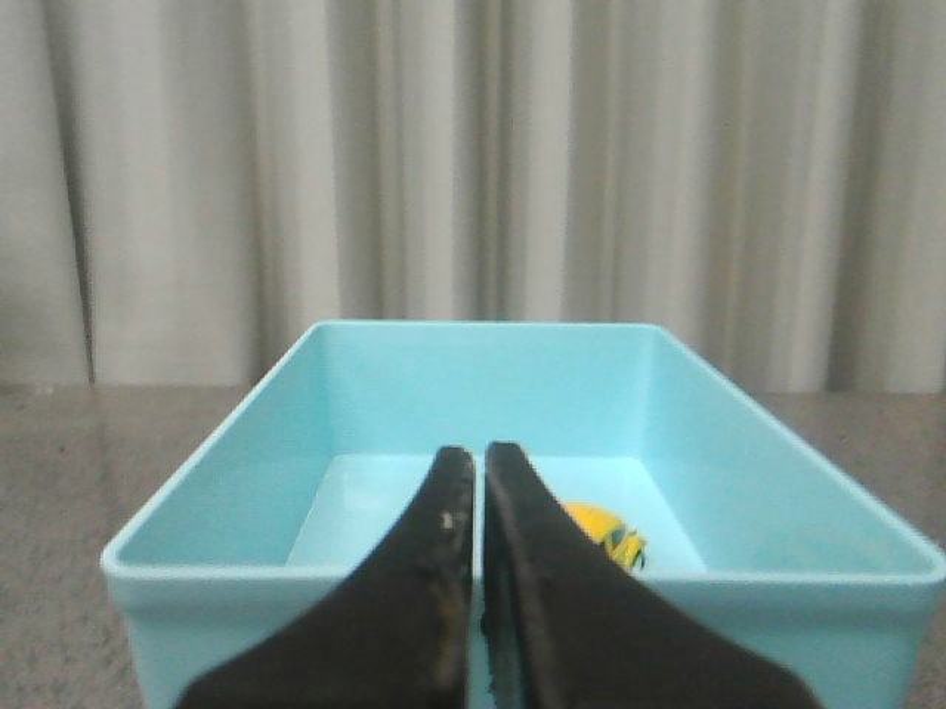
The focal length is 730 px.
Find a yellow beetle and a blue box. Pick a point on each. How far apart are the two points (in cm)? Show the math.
Yellow beetle: pixel (606, 528), depth ~ 35.6 cm
Blue box: pixel (773, 547), depth ~ 30.7 cm
Offset across the image ~ 6.1 cm
Depth offset = 35.6 - 30.7 = 4.9 cm
Total distance = sqrt(offset across the image**2 + depth offset**2) = sqrt(6.1**2 + 4.9**2) = 7.8 cm
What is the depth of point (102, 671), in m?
0.312
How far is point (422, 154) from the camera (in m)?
0.677
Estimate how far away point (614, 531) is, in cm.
35.6
